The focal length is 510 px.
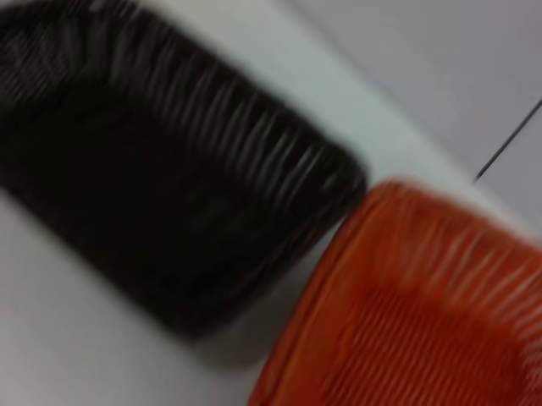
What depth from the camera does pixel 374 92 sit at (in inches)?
21.55

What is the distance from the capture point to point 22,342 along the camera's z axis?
31.8cm

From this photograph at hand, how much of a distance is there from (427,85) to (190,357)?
0.37 m

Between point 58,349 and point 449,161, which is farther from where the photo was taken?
point 449,161

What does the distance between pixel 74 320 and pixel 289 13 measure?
421mm

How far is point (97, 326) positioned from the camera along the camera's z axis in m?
0.33

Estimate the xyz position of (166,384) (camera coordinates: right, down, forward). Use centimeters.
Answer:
(-6.8, 11.1, 31.7)

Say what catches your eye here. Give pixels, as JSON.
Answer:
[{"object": "orange basket", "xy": [406, 331]}, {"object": "brown basket", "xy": [170, 194]}]

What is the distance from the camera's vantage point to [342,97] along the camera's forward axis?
1.735 feet

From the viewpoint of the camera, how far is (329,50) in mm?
573

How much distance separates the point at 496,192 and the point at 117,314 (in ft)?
1.30

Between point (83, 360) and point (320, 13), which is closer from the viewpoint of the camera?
point (83, 360)

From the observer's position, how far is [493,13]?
453 millimetres

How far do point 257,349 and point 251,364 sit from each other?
0.041 ft

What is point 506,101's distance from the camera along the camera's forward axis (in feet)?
1.60

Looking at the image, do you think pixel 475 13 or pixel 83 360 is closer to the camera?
pixel 83 360

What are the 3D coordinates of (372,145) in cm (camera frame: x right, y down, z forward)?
(9.2, -5.7, 49.7)

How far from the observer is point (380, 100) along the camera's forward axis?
54.3cm
